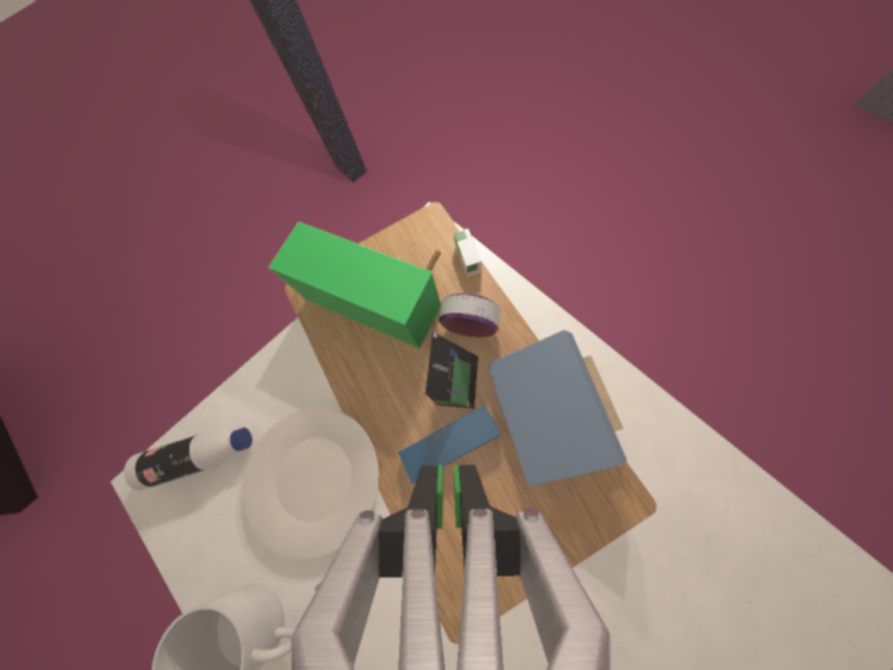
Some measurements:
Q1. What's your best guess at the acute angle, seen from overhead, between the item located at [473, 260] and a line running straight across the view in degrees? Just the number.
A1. 72

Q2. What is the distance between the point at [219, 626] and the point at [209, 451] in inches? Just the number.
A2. 8

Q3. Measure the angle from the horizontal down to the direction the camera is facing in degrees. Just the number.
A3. 71

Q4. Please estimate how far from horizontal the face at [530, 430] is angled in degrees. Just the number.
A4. 31

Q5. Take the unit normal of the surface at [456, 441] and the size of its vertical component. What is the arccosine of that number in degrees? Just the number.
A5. 0

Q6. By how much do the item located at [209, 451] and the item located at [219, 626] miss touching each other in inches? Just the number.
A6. 6

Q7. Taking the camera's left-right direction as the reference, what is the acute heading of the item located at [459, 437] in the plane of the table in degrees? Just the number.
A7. 27

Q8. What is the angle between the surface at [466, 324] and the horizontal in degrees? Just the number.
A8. 89

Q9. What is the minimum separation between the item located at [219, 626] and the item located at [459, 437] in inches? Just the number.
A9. 8

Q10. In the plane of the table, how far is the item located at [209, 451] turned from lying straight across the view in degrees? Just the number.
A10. 17

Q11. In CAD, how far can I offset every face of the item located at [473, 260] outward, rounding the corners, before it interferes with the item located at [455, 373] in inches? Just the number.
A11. 5

